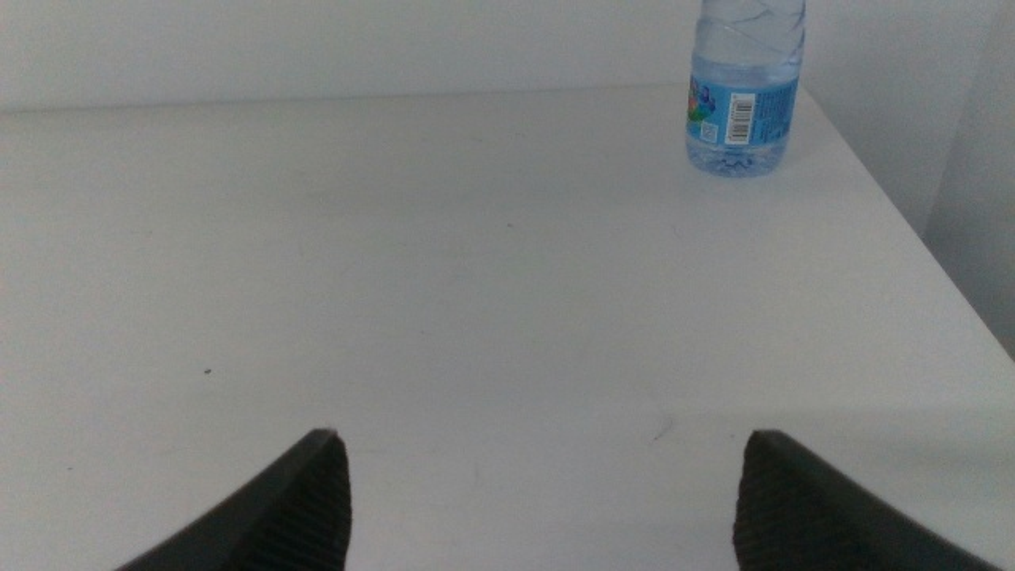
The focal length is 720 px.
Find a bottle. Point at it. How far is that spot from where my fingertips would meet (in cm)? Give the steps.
Where the fingertips would meet: pixel (547, 475), depth: about 11.9 cm
Bottle: pixel (749, 38), depth: about 42.4 cm
Ahead = object depth - fingertip depth = 42.4 - 11.9 = 30.5 cm
Right of the fingertips: about 13.6 cm
Down from the fingertips: about -17.6 cm
Distance = sqrt(ahead^2 + right^2 + down^2) = sqrt(30.5^2 + 13.6^2 + (-17.6)^2) = 37.7 cm
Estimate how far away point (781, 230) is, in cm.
42.0
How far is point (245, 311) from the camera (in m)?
0.385
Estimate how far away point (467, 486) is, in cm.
28.4
